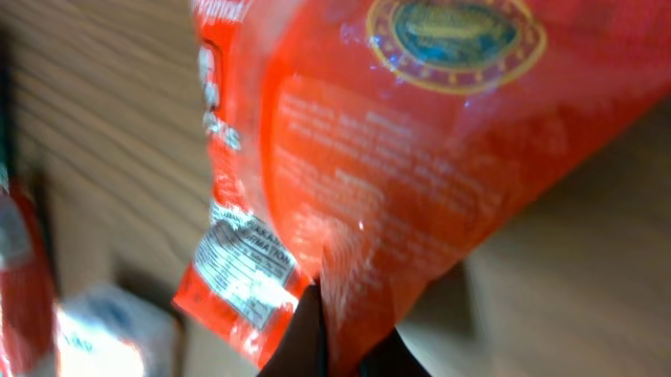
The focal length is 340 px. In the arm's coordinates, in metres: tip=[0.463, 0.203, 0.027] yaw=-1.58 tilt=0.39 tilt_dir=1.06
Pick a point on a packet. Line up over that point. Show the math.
Packet: pixel (417, 108)
Spot straight below the gripper: (361, 263)
Gap right in the picture: about 0.019 m
Gap up in the picture: about 0.056 m
Picture right, in the arm's axes = (cos(yaw), sin(yaw)) = (cos(-1.58), sin(-1.58)) = (-0.009, -1.000)
Picture up, in the arm's axes = (-sin(yaw), cos(yaw)) = (1.000, -0.009)
Move = gap right * picture right + gap up * picture up = 0.019 * (-0.009, -1.000) + 0.056 * (1.000, -0.009) = (0.056, -0.020) m
Goal = tip + move = (0.463, 0.203) + (0.056, -0.020) = (0.519, 0.183) m
Distance to move = sqrt(0.056^2 + (-0.020)^2) = 0.059 m
Lined up to begin with (within 0.02 m)? 0.059 >= 0.02, so no
